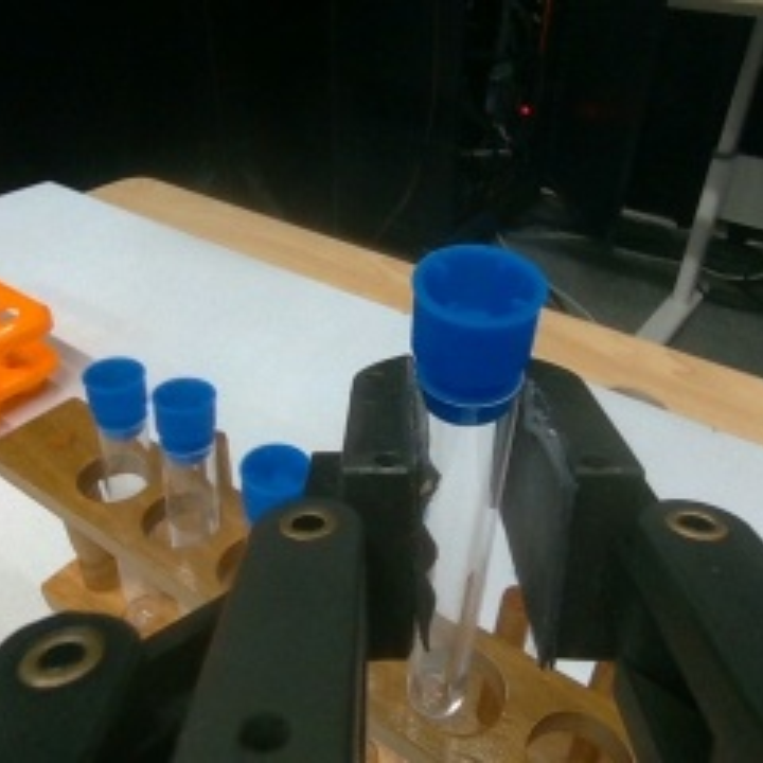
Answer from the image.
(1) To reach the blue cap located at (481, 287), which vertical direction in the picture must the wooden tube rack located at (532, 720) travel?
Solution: Up
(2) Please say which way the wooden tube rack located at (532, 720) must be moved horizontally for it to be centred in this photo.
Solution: Left
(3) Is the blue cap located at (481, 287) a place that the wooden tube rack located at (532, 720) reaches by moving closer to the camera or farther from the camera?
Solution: Closer
